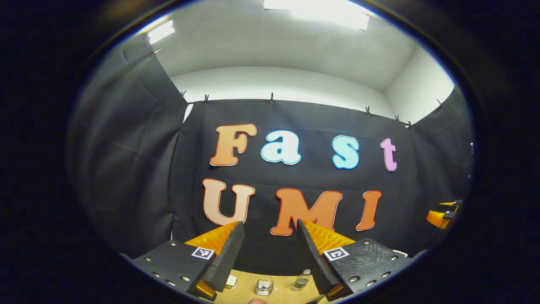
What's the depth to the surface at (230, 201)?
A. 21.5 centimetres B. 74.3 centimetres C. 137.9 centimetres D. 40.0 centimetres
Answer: D
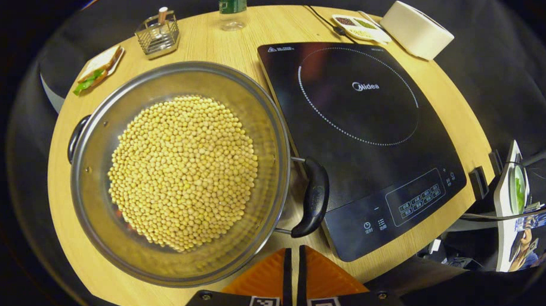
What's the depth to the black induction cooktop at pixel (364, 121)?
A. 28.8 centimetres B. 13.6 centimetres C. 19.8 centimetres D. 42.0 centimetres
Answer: C
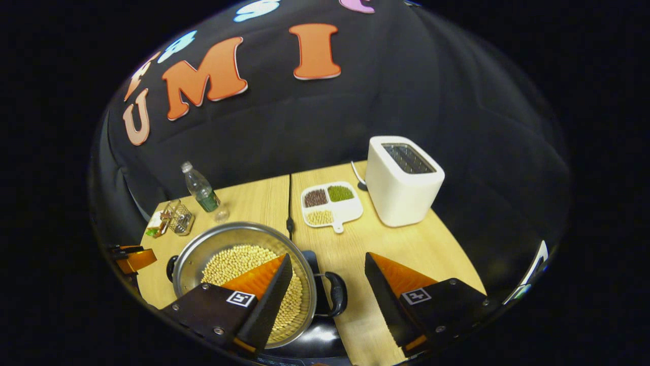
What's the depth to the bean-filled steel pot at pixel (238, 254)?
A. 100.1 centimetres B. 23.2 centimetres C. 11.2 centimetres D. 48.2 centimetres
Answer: B
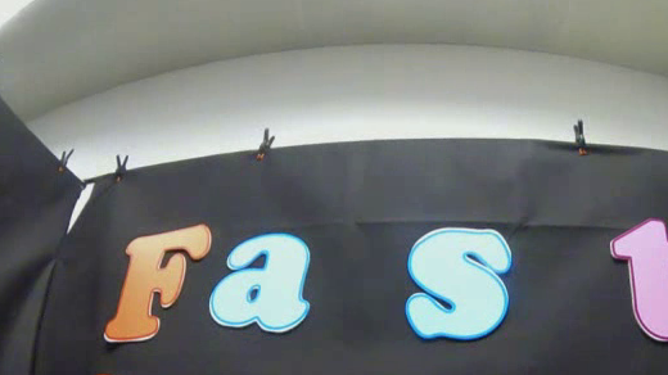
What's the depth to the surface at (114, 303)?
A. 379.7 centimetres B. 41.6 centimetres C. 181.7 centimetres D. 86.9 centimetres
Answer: D
